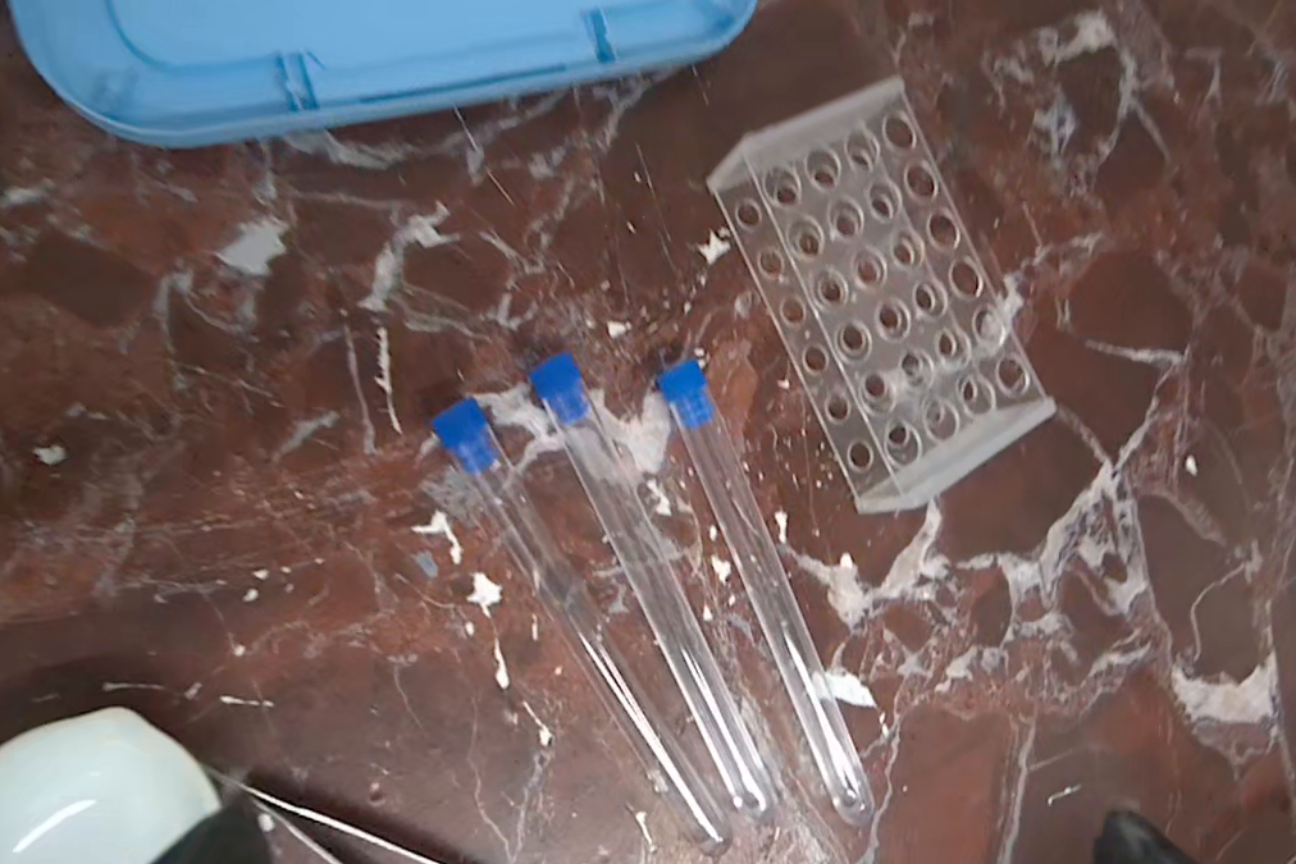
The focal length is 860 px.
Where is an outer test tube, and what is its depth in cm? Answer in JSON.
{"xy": [687, 384], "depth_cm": 29.9}
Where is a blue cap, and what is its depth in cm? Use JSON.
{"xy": [464, 432], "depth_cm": 27.1}
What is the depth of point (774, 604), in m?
0.298
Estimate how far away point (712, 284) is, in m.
0.323
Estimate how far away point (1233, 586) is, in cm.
38.7
